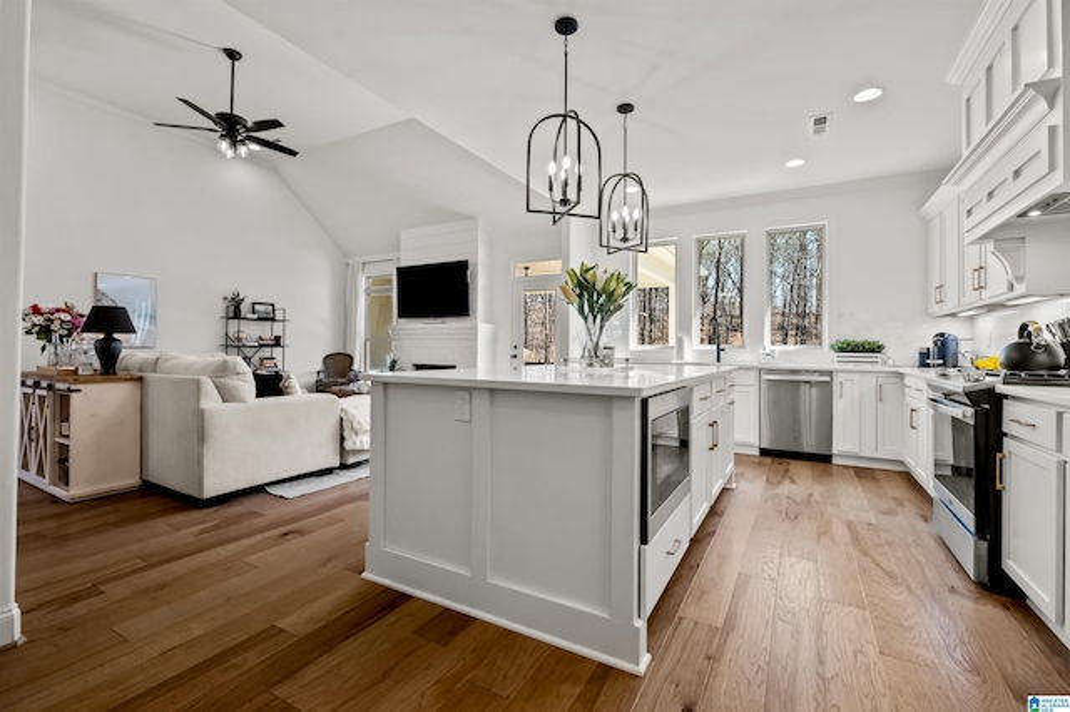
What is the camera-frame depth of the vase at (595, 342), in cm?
272.5
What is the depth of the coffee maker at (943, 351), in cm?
413.7
